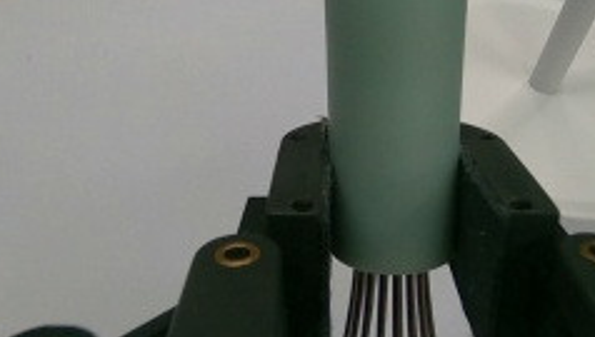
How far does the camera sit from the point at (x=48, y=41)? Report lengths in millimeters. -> The point at (x=48, y=41) sits about 362 millimeters away.
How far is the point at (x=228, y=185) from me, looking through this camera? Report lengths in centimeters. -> Maybe 29.1 centimeters.
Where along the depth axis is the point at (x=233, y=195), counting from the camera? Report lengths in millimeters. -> 288 millimeters from the camera.
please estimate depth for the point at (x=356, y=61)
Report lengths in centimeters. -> Looks like 8.3 centimeters.
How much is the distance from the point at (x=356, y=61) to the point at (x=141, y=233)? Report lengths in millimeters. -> 213 millimeters or so.
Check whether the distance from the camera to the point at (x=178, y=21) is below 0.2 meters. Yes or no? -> no
